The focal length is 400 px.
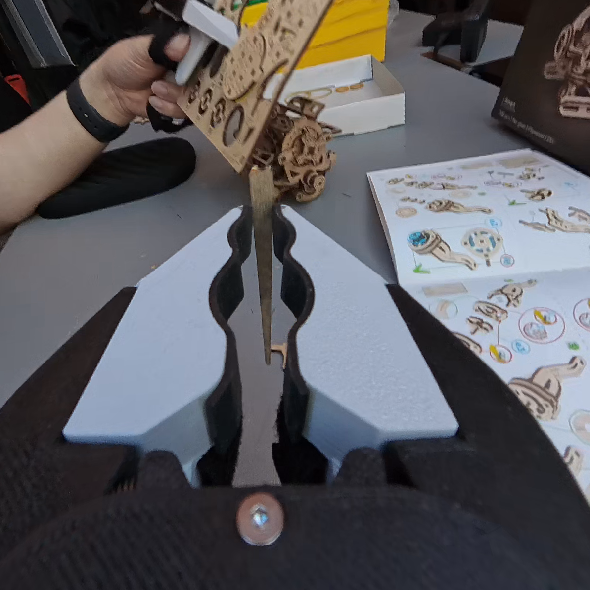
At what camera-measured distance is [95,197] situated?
402mm

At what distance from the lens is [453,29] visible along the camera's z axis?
59.7 cm

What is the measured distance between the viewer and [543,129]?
13.07 inches

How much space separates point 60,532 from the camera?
2.04 inches

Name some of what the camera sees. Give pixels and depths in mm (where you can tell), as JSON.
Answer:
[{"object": "white tray", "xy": [353, 96]}, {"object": "grey table", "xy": [101, 281], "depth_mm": 318}, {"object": "narrow wooden strip", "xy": [263, 260]}]

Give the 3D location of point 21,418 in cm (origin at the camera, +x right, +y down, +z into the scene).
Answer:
(-4.6, 1.9, 6.7)

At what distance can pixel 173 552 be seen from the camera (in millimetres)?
51

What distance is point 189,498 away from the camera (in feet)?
0.183

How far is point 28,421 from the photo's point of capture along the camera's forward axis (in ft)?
0.217

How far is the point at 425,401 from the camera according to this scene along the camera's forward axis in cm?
7.4

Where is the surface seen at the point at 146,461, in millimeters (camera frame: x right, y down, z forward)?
(-23, 24, 62)
